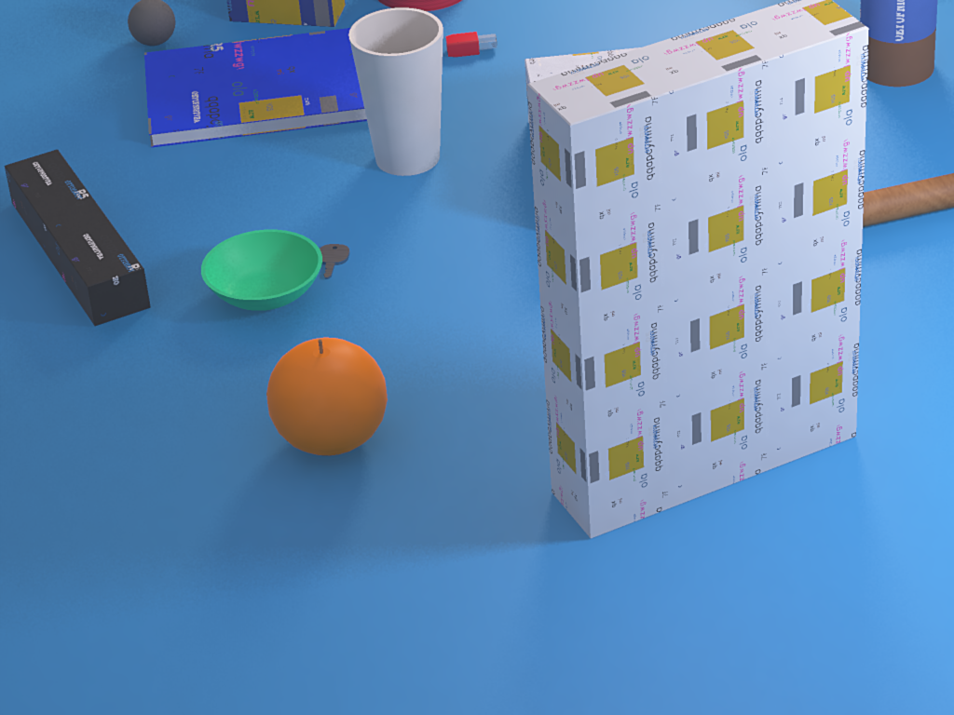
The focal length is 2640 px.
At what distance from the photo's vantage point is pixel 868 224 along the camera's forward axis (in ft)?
6.349

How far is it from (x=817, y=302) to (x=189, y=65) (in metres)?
0.703

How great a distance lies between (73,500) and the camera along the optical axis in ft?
5.745

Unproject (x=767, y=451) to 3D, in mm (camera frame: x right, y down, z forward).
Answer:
(189, 61, 1719)

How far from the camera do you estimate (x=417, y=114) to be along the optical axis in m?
2.001

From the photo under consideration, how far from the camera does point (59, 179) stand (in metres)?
1.998

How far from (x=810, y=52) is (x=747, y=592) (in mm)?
337

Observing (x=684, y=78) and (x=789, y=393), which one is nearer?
(x=684, y=78)

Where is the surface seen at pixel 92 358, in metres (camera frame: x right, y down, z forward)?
(-0.273, 0.001, 1.875)

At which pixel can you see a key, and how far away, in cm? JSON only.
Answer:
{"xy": [333, 257], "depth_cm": 195.1}

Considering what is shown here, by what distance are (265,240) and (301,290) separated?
74 mm

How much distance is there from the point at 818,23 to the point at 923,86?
545mm

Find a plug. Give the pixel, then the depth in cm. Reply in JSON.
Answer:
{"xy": [469, 44], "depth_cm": 216.7}

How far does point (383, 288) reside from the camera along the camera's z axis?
192.1 cm

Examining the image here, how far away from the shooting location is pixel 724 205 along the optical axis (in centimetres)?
158.6

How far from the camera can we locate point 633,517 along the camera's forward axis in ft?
5.559

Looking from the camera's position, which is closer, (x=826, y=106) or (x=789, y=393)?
(x=826, y=106)

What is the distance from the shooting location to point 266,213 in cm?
200.8

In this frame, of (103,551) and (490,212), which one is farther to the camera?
(490,212)
